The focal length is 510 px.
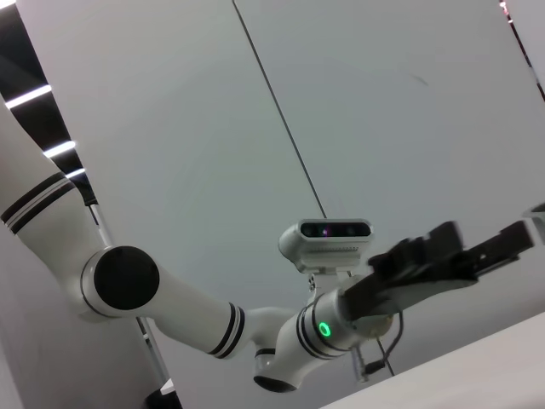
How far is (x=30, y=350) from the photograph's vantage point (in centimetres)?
231.2

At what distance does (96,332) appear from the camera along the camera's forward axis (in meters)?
2.88

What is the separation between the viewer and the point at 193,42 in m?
0.89

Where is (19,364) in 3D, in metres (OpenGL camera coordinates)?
(-1.097, -0.672, -2.206)

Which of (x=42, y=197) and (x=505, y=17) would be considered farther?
(x=505, y=17)

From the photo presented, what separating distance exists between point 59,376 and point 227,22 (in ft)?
6.97

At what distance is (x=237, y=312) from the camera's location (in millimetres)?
595

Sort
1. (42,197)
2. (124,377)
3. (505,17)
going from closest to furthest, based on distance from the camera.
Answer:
(42,197), (505,17), (124,377)

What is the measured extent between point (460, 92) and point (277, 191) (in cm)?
33.5

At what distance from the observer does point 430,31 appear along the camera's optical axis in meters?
0.84

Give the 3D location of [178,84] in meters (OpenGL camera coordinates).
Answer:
(-0.172, 0.208, -0.891)

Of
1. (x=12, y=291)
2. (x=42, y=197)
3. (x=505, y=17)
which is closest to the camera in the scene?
(x=42, y=197)

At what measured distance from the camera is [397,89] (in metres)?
0.84

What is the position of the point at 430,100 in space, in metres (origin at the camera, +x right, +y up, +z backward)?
(0.246, 0.169, -0.838)

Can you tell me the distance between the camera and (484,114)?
828mm

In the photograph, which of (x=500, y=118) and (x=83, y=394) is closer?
(x=500, y=118)

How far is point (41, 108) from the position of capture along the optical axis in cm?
344.0

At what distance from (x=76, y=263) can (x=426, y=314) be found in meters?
0.56

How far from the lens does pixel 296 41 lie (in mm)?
864

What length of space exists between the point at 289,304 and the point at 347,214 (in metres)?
0.18

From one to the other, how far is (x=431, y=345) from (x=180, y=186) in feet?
1.63

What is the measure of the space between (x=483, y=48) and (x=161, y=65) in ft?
1.74
